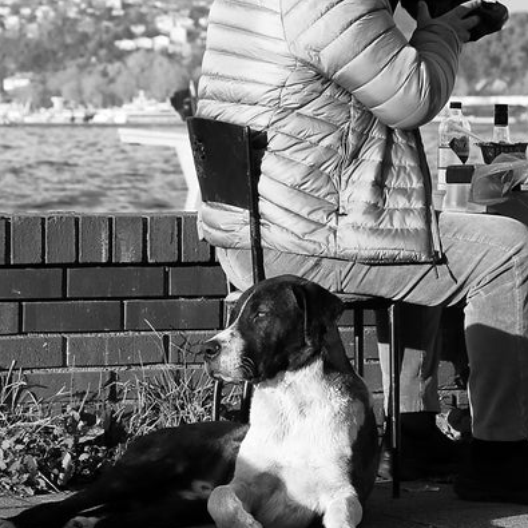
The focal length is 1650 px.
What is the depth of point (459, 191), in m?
6.090
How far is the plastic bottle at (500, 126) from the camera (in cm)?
629.7
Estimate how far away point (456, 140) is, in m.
6.102
